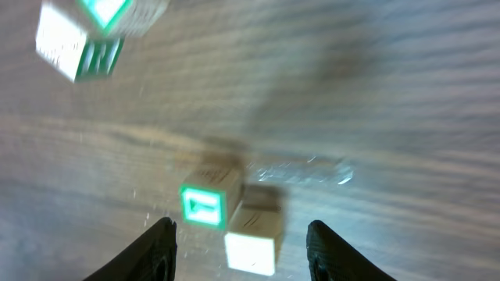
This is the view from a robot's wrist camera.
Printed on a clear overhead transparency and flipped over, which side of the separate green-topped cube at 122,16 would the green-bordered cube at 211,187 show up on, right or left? left
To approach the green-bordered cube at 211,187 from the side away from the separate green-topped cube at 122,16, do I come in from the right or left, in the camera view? right
